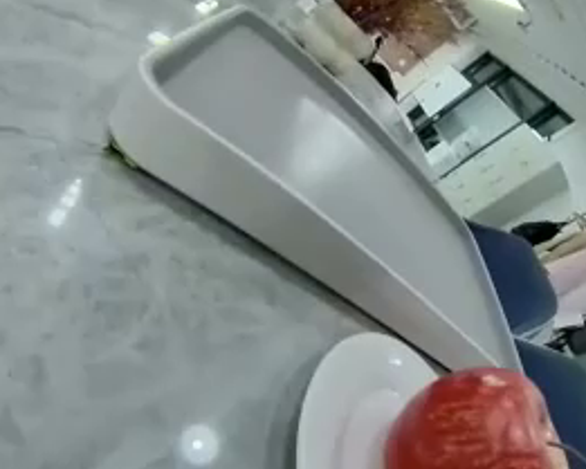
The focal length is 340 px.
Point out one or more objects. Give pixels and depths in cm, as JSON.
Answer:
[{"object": "apple", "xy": [479, 449], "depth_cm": 9.8}, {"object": "plate", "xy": [340, 416], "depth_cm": 12.2}]

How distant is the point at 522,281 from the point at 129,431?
91.0cm

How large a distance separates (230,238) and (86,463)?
0.107 m

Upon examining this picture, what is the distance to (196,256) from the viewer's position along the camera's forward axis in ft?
0.448

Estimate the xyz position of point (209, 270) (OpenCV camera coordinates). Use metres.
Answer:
(-0.034, 0.014, 0.136)

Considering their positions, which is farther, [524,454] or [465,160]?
[465,160]

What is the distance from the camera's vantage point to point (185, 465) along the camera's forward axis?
0.081 meters

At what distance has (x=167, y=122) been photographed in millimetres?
127

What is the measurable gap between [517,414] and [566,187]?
447.4cm

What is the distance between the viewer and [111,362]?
8.9 cm

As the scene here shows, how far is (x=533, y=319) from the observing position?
2.146 ft

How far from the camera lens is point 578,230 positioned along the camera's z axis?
2.633m

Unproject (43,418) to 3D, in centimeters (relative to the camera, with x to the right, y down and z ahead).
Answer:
(-6.5, 4.2, 6.7)

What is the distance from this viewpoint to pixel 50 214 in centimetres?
10.7

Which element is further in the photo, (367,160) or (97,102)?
(367,160)

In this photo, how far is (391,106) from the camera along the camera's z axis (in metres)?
0.868

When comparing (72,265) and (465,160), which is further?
(465,160)

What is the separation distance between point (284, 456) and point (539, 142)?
4.579 m
